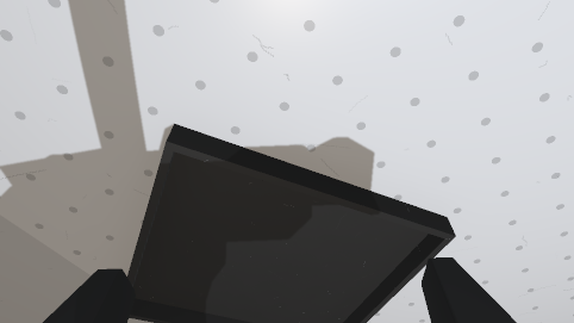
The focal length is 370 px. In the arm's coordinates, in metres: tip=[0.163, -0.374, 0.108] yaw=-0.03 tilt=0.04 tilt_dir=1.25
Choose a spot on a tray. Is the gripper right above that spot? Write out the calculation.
Tray: pixel (270, 248)
Going straight down, the gripper lands at: (282, 122)
Gap right in the image ≈ -0.013 m
Gap up in the image ≈ -0.091 m
Image right, in the arm's axes = (cos(yaw), sin(yaw)) = (cos(-0.03), sin(-0.03)) = (1.000, -0.030)
Image up, in the arm's axes = (-sin(yaw), cos(yaw)) = (0.030, 1.000)
Move = gap right * image right + gap up * image up = -0.013 * (1.000, -0.030) + (-0.091) * (0.030, 1.000) = (-0.016, -0.091) m
New position = tip + move = (0.163, -0.374) + (-0.016, -0.091) = (0.147, -0.465) m
Length of the move = sqrt((-0.016)^2 + (-0.091)^2) = 0.092 m
Lined up (within 0.02 m)? 0.092 >= 0.02, so no
